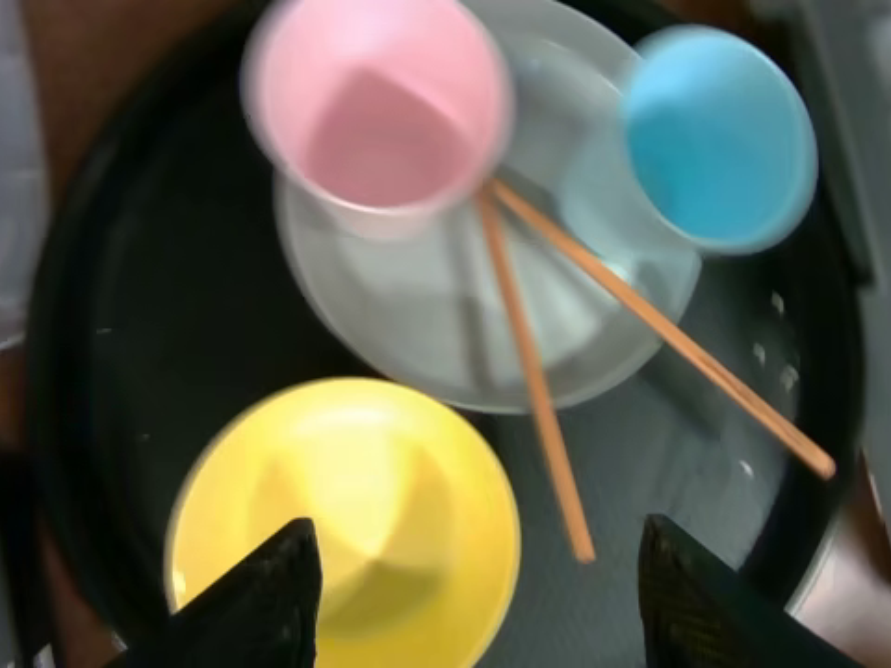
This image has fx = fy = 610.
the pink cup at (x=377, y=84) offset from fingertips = left 4.0 cm, up 5.7 cm and forward 17.5 cm
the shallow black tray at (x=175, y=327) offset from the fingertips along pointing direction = 15.4 cm
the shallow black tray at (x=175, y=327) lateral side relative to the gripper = left
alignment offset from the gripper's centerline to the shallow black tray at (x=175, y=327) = left 12.7 cm and down 3.4 cm
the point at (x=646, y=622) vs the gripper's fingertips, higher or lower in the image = lower
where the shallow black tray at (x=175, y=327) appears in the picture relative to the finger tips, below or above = above
